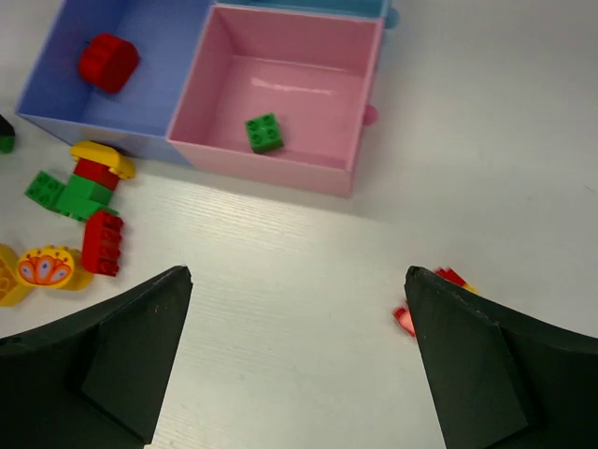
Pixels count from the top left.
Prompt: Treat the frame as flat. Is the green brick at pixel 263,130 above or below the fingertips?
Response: In the frame, the green brick at pixel 263,130 is above the fingertips.

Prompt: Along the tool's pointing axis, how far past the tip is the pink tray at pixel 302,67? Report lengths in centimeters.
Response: Around 31.3 centimeters to go.

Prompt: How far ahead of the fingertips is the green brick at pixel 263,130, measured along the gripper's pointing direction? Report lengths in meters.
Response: That'd be 0.229 meters.

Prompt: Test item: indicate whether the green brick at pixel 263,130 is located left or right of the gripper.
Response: It's left for the green brick at pixel 263,130.

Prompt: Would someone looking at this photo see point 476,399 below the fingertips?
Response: Yes.

